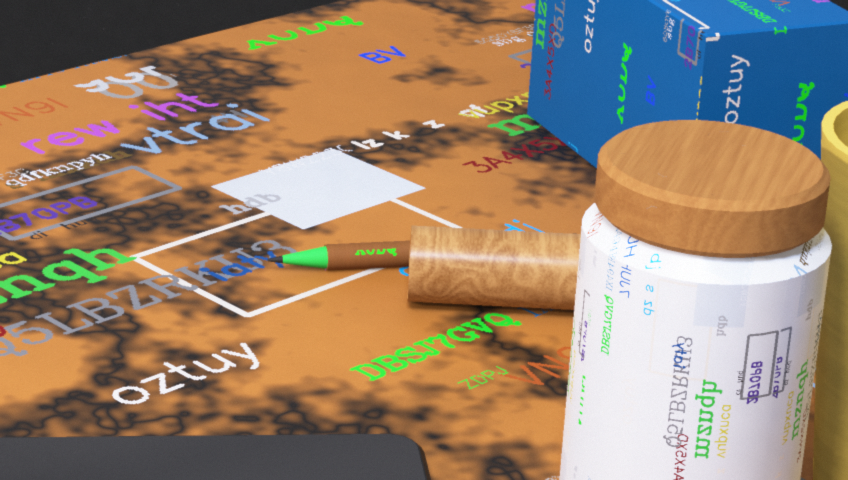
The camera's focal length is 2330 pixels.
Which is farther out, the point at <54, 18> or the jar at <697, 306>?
the point at <54, 18>
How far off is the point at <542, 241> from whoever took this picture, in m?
0.743 m
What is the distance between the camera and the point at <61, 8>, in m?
3.322 m
